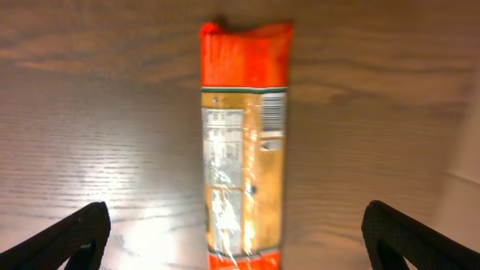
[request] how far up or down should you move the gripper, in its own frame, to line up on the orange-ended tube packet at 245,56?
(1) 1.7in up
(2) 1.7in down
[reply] 1
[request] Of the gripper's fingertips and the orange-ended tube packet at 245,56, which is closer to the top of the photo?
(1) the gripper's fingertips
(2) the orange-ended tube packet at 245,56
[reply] 2
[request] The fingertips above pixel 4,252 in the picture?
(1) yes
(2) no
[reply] 1
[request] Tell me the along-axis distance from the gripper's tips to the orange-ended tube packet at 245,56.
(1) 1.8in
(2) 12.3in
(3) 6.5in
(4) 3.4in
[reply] 3
